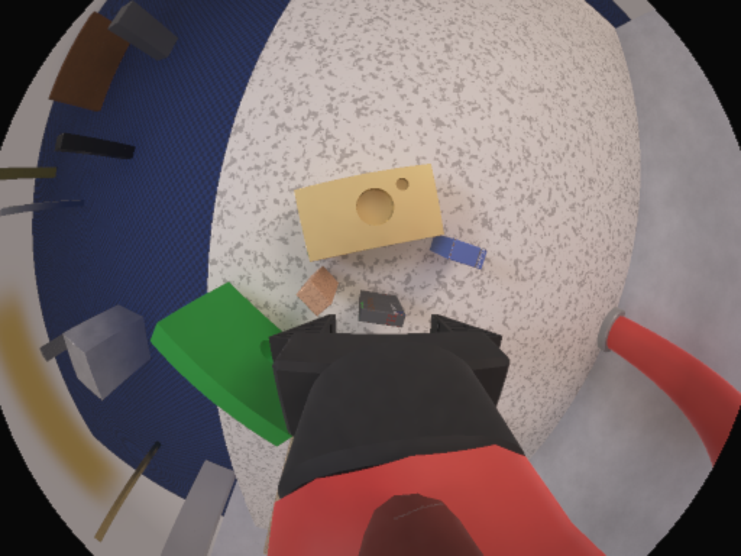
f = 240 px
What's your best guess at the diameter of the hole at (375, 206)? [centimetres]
3.3
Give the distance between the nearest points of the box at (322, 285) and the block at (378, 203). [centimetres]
1.2
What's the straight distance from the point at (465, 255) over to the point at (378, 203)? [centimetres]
9.0
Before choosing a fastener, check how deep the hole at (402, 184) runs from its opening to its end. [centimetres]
0.7
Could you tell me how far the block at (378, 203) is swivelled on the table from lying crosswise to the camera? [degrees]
11
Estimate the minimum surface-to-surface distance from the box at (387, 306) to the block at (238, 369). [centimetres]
9.2
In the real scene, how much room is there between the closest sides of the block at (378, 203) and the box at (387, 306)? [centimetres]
4.7
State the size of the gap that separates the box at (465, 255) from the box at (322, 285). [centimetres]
10.4
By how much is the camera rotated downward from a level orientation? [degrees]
76
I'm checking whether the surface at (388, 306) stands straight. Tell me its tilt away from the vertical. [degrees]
1
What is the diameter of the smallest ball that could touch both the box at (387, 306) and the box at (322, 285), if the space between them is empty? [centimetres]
2.5
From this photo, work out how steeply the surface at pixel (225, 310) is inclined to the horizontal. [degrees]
90
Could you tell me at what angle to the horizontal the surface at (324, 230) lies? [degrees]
0
